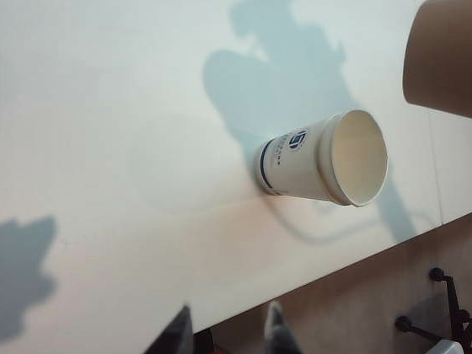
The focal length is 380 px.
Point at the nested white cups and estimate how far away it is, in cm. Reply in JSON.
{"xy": [324, 168], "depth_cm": 28.1}
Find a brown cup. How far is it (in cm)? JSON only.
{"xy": [471, 59], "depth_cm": 16.9}
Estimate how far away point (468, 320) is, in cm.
211.6
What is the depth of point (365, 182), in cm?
31.0
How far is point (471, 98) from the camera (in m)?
0.178
